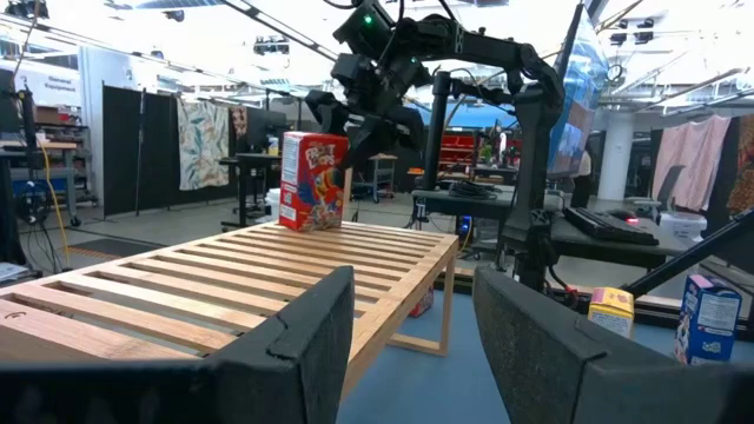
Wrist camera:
In this camera frame, the fingers aim at the yellow box at (610, 306) once they move down.
Lining my fingers up with the yellow box at (610, 306) takes a sideways move of 236 millimetres right.
The yellow box at (610, 306) lies ahead of the gripper tips, along the gripper axis, by 252 millimetres.
